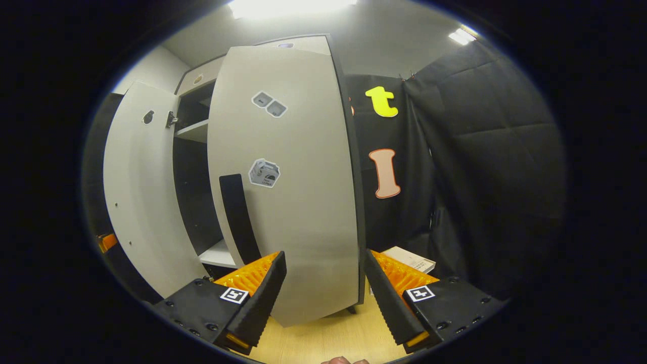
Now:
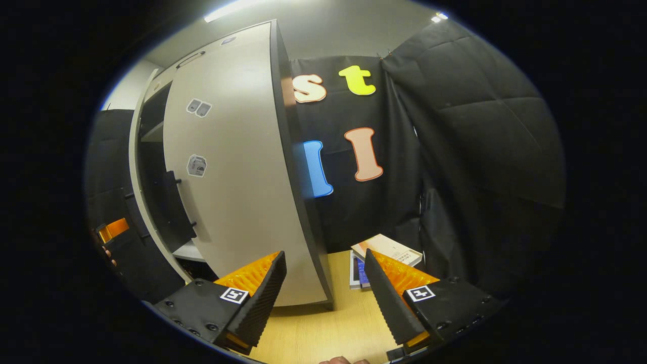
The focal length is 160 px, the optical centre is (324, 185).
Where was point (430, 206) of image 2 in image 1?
[439, 223]
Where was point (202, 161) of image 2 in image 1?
[274, 169]
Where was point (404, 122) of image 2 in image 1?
[421, 144]
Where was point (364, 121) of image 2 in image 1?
[387, 142]
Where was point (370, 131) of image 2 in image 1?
[391, 152]
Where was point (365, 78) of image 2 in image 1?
[388, 99]
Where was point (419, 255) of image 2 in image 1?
[433, 263]
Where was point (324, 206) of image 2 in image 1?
hidden
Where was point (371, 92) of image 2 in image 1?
[394, 114]
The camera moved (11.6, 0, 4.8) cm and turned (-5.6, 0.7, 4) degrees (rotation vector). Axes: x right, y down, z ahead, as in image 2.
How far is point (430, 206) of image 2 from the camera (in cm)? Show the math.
Match in image 1: (439, 223)
Lens distortion: too large to triangulate
Depth by eye ≈ 75.0 cm
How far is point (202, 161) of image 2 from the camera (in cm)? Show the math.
Match in image 1: (274, 169)
Lens distortion: too large to triangulate
Depth by eye ≈ 21.8 cm
